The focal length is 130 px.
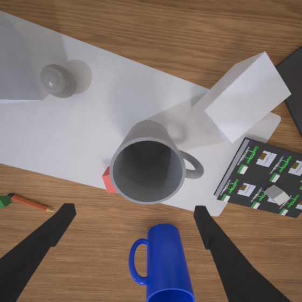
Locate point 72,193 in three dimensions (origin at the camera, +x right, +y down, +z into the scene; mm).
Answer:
(-155, 85, 260)

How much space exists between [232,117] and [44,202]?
1.185 ft

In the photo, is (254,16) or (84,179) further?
(84,179)

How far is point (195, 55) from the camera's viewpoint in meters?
0.183

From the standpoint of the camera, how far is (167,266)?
21.5 centimetres

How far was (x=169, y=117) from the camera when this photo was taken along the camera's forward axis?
0.211 meters

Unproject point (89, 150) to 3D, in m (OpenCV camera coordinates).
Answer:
(-0.107, -0.001, 0.228)

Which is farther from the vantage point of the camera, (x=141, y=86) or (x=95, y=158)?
(x=95, y=158)

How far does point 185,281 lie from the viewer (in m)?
0.203

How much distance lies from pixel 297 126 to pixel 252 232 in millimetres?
246

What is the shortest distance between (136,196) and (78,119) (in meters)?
0.158

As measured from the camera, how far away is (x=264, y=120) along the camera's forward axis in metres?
0.215

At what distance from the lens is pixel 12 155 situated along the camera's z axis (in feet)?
0.751

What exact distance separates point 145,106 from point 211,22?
0.441 ft

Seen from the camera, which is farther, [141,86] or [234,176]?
[234,176]

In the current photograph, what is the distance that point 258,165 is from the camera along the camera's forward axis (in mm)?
227

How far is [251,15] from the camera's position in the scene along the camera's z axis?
16.9cm

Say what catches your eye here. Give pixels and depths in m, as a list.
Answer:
- mug [150,165]: 0.211 m
- book [260,175]: 0.234 m
- ball [58,81]: 0.157 m
- pencil [28,202]: 0.256 m
- block [277,195]: 0.226 m
- box [242,97]: 0.153 m
